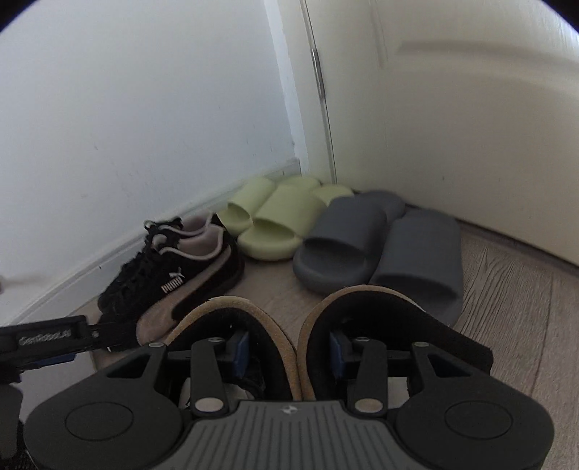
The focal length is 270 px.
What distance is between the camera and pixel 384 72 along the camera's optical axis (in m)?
0.347

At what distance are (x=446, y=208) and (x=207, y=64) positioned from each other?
525 mm

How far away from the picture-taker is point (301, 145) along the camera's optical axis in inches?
23.54

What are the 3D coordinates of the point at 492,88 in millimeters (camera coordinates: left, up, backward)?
(-276, 236, -232)

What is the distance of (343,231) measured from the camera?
0.334 meters

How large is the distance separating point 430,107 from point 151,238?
46.6 cm

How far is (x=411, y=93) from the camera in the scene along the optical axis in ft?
1.102

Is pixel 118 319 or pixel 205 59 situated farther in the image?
pixel 205 59

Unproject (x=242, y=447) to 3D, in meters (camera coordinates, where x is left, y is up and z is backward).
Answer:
(0.010, -0.037, -0.043)

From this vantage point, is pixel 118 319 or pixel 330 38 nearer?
pixel 118 319

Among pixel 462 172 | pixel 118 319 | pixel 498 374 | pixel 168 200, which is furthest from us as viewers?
pixel 168 200

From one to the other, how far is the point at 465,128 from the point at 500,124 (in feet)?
0.196

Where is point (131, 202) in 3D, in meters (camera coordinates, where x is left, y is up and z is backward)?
(0.298, 0.108, -0.427)

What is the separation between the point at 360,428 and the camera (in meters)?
0.048

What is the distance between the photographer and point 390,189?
477 mm

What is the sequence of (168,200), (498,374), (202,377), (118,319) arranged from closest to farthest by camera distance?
1. (202,377)
2. (498,374)
3. (118,319)
4. (168,200)

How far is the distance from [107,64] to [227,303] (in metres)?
0.496

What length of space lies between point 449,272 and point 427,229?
0.193 ft

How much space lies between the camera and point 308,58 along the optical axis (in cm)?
43.0

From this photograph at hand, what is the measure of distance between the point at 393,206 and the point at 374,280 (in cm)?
18.7

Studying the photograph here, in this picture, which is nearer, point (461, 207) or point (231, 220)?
point (461, 207)

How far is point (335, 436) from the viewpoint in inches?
1.80

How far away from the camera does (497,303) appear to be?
0.257 m
